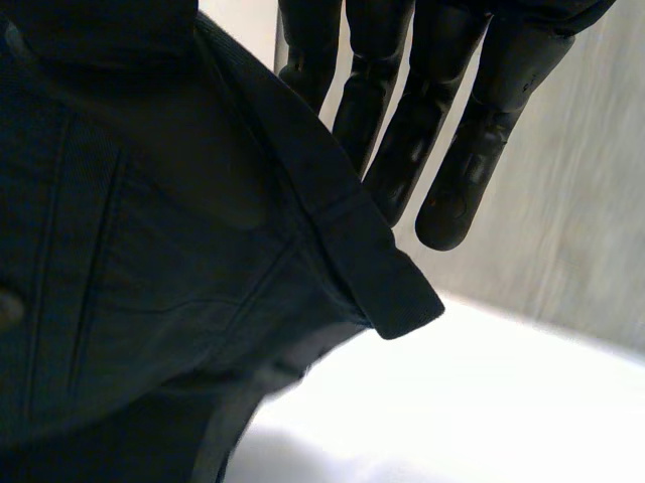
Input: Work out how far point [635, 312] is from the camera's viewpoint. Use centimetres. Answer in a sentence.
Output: Looking through the camera, point [635, 312] is about 48.3 cm away.
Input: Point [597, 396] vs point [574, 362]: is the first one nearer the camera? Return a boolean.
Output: true
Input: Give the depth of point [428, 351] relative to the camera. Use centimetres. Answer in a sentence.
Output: The distance between the camera and point [428, 351] comes out to 46.2 cm.
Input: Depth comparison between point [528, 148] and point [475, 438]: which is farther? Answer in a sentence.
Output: For point [528, 148] versus point [475, 438], the deeper object is point [528, 148].
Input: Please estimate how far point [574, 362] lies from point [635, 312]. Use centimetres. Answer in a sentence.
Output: The actual distance between point [574, 362] and point [635, 312] is close to 10.2 cm.
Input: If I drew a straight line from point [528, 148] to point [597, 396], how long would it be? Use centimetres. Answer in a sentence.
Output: The distance of point [528, 148] from point [597, 396] is about 31.8 cm.
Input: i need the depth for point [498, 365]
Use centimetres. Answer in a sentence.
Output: Along the camera's viewing axis, point [498, 365] is 44.1 cm out.
